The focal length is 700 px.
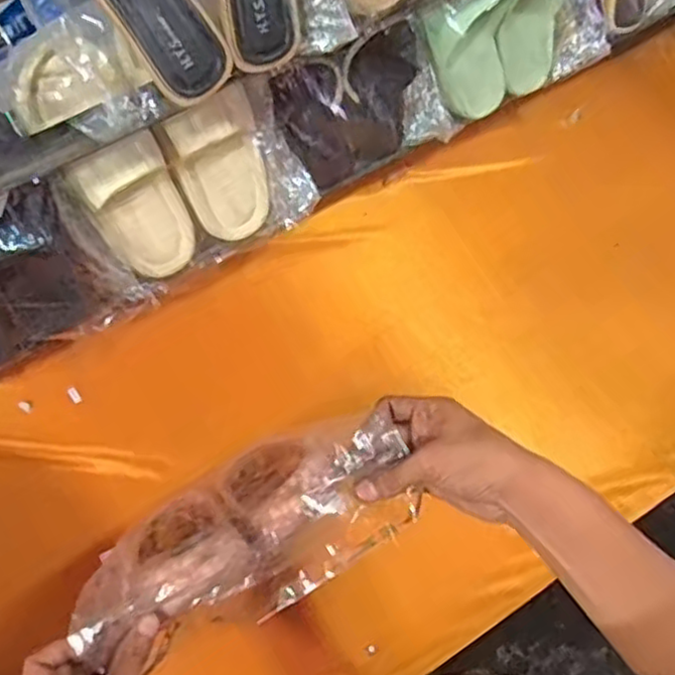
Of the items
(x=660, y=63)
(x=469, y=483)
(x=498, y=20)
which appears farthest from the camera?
(x=660, y=63)

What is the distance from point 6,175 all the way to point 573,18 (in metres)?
0.680

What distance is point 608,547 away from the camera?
0.456 m

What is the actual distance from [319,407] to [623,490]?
382 mm

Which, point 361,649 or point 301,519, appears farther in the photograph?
point 361,649

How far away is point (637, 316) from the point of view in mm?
884

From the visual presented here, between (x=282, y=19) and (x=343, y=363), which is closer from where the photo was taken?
(x=282, y=19)

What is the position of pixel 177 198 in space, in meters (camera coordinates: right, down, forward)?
(-0.171, -0.148, 0.738)

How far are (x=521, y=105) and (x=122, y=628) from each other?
80.5 centimetres

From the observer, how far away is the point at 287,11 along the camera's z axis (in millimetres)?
556

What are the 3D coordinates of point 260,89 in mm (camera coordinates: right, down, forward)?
(-79, -255, 712)

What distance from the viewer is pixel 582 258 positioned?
0.923 metres

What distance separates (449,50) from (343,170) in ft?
0.583

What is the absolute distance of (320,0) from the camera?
1.836 ft

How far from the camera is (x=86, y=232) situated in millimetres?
683

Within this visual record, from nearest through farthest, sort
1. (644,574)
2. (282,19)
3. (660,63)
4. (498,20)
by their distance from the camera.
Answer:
(644,574), (282,19), (498,20), (660,63)

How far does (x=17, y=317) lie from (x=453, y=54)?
560 millimetres

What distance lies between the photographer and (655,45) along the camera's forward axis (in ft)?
3.726

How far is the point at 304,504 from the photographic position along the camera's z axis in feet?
1.655

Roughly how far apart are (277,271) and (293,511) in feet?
1.571

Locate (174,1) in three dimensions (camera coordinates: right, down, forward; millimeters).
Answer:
(-122, -251, 515)

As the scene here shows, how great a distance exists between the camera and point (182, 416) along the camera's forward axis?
94.0 cm
